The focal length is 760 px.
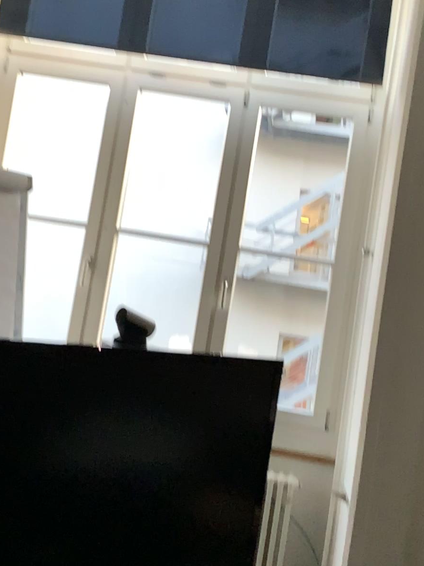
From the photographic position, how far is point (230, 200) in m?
3.71

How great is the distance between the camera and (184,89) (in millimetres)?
3705

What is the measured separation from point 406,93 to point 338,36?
50 cm

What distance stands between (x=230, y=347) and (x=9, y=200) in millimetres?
1383

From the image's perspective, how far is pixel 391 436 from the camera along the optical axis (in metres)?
3.12

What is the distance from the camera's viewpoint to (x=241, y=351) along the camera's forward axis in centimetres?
376

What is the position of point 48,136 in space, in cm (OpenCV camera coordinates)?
(-97, -87, 450)

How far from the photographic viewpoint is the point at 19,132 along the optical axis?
4576mm

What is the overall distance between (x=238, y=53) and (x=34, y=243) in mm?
1341

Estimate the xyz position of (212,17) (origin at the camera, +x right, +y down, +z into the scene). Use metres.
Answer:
(0.00, -1.26, 3.54)

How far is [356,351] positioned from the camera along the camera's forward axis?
3.46 meters

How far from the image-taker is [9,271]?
287cm

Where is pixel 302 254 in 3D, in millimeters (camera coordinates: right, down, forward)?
(442, -141, 3714)

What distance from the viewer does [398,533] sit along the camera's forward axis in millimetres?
3117

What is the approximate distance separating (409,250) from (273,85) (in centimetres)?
106

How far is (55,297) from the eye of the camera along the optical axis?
12.3 feet
